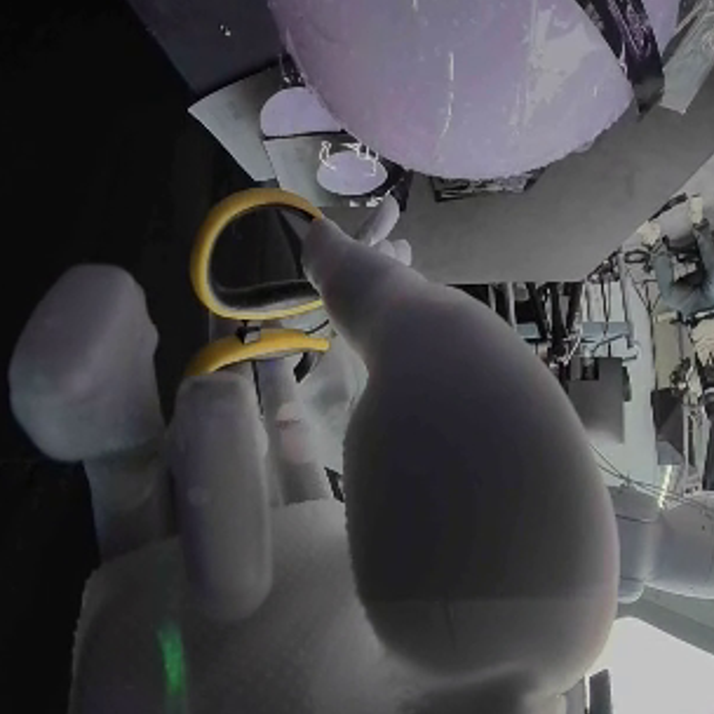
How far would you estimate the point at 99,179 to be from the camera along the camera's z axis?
0.374 metres

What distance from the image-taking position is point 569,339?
73.9 cm

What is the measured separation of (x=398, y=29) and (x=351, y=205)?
372mm

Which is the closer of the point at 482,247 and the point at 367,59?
the point at 367,59

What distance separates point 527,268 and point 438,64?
62.7 centimetres

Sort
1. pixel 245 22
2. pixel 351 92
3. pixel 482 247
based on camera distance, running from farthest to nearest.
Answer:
pixel 482 247
pixel 245 22
pixel 351 92

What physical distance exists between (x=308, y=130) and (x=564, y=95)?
0.286 m

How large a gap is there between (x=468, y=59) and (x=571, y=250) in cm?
58.3

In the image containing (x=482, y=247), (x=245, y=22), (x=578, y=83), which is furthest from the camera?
(x=482, y=247)

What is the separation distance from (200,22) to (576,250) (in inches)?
24.69

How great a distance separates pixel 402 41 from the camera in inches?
2.85

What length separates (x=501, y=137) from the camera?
0.093m

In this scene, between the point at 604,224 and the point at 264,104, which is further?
the point at 604,224

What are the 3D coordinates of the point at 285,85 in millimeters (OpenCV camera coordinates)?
(-63, -198, 242)

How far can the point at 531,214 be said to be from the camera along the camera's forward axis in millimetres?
430

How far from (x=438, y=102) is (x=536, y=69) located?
3.2 cm

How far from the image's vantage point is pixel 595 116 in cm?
7.7

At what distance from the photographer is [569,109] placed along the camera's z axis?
0.246ft

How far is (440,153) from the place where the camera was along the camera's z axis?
110 mm

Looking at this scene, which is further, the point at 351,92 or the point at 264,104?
the point at 264,104

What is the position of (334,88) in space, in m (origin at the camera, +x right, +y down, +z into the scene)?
(-0.008, -0.081, 0.102)

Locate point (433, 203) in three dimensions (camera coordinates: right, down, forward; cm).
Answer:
(11.0, -17.5, 42.3)

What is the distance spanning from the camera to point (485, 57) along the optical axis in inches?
2.66
